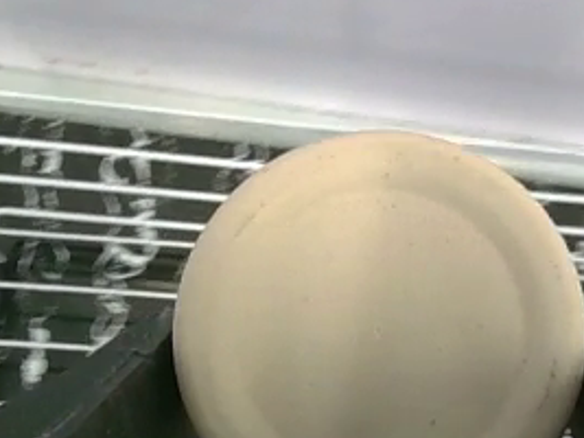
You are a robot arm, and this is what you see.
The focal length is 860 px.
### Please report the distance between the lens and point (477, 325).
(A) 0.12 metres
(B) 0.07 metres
(A)

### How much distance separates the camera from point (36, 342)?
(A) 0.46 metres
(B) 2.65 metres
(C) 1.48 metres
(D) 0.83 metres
(A)

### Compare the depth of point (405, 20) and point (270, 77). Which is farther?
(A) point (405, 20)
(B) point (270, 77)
(B)

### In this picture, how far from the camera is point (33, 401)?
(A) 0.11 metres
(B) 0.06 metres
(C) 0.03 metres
(A)

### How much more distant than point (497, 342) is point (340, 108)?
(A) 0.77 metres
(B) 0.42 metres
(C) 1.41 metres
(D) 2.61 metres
(B)

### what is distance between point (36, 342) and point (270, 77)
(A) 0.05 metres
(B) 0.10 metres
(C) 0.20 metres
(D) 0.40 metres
(C)

